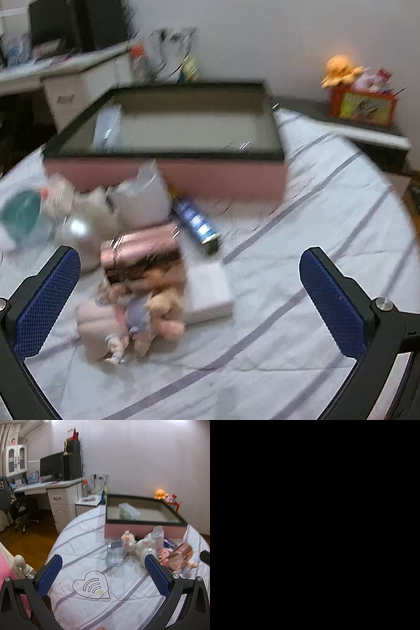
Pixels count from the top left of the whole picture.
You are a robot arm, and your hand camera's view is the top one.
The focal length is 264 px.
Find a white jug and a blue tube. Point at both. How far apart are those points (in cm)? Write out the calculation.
White jug: pixel (142, 199), depth ≈ 23.5 cm
Blue tube: pixel (197, 224), depth ≈ 23.1 cm
Offset in the image plane ≈ 5.5 cm
Depth offset = 23.5 - 23.1 = 0.4 cm
Total distance = √(offset in the image plane² + depth offset²) = √(5.5² + 0.4²) = 5.5 cm
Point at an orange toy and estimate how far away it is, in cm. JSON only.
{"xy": [343, 70], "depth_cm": 98.6}
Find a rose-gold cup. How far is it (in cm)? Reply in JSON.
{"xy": [141, 255], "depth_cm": 15.7}
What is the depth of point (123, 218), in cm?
23.9
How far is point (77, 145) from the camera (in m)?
0.358
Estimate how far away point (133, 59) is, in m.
1.381
